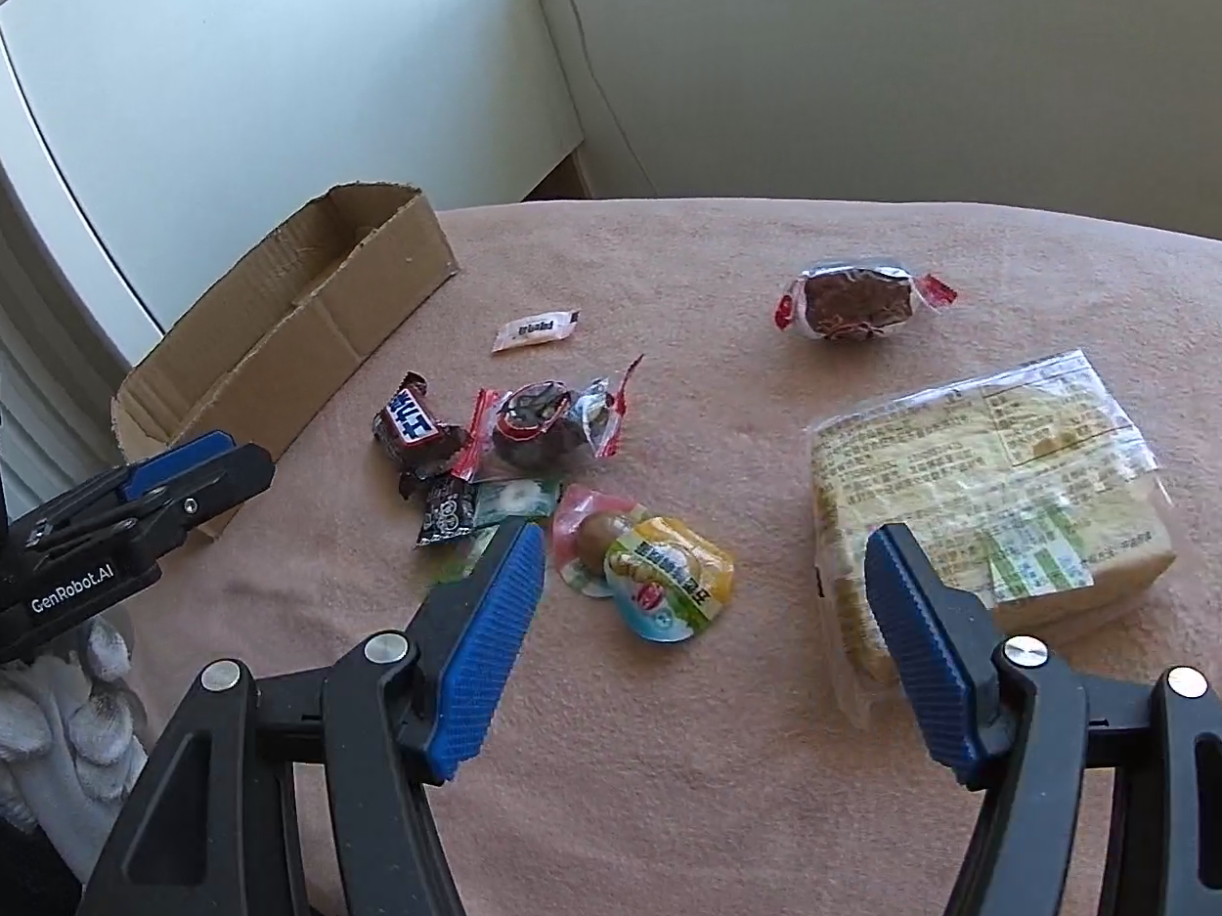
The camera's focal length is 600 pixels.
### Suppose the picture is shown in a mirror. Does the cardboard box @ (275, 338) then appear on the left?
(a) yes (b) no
(b)

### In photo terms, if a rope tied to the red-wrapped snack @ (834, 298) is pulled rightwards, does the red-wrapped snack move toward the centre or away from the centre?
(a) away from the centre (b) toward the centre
(a)

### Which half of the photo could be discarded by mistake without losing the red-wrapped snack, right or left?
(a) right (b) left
(b)

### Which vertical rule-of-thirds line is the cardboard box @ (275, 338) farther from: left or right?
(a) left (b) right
(b)

